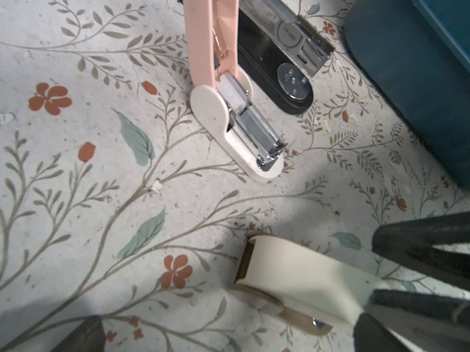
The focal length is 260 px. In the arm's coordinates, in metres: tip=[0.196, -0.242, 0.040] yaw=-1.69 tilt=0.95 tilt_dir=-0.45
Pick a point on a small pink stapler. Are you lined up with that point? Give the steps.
Small pink stapler: at (226, 113)
Where the gripper would land if lowered straight down: (199, 325)
Gap right in the image ≈ 0.003 m
Gap up in the image ≈ 0.093 m
Image right, in the arm's axes = (cos(yaw), sin(yaw)) = (cos(-1.69), sin(-1.69)) = (-0.119, -0.993)
Image up, in the arm's axes = (-sin(yaw), cos(yaw)) = (0.993, -0.119)
Move = gap right * image right + gap up * image up = 0.003 * (-0.119, -0.993) + 0.093 * (0.993, -0.119) = (0.092, -0.014) m
New position = tip + move = (0.196, -0.242) + (0.092, -0.014) = (0.288, -0.256) m
Length of the move = sqrt(0.092^2 + (-0.014)^2) = 0.093 m
Lined up (within 0.02 m)? 0.093 >= 0.02, so no
